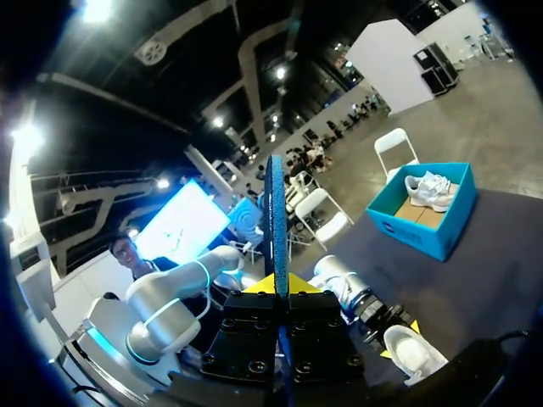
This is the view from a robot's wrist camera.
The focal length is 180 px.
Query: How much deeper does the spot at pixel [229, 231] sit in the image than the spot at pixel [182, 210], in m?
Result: 2.97
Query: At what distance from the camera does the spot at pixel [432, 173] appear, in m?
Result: 0.50
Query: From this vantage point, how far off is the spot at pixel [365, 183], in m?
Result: 3.08
